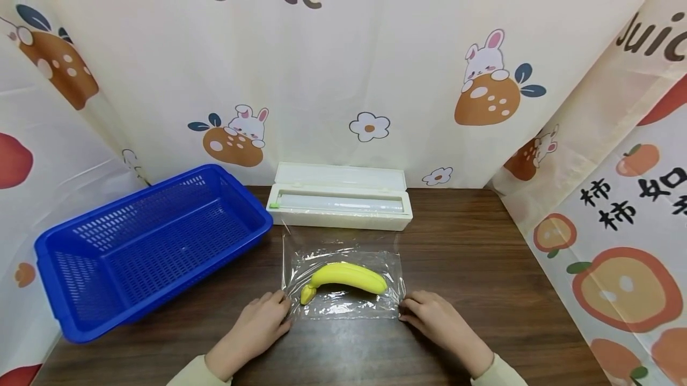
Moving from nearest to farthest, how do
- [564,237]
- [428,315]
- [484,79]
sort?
1. [428,315]
2. [484,79]
3. [564,237]

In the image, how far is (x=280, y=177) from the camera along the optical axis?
0.628 meters

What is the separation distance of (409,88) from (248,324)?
1.728ft

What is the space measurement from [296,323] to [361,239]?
0.238 metres

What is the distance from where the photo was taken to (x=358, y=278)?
458mm

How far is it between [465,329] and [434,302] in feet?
0.204

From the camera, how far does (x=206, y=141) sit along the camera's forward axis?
1.807 feet

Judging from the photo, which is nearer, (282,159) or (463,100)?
(463,100)

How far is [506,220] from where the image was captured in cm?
70.7

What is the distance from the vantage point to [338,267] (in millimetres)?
485

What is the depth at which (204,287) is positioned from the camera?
0.512m

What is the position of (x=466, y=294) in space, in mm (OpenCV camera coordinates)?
(270, 246, 549)

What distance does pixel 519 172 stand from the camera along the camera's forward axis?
27.28 inches

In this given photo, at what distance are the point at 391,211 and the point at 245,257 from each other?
0.357 metres

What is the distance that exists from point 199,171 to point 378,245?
469 millimetres

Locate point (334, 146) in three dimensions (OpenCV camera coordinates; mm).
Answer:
(-22, -127, 604)

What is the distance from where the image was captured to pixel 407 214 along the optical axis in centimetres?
59.7

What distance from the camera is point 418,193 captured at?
0.761 metres

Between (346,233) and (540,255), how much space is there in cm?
48.0

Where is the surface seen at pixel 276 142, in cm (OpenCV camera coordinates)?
(-15.8, -13.2, 58.7)

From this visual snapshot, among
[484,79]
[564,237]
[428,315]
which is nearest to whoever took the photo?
[428,315]

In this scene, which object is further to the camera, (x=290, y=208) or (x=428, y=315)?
(x=290, y=208)

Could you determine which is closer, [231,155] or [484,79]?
[484,79]
